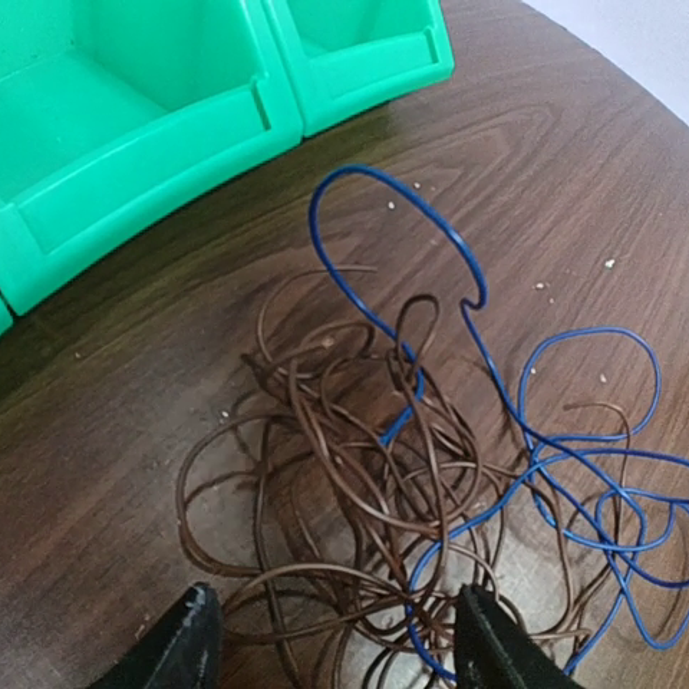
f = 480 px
the green bin at [69, 121] left-right relation to gripper: left
end effector approach offset of the green bin at [69, 121]: 148 mm
wrist-cam vertical offset from the gripper axis to the green bin at [69, 121]: up 112 mm
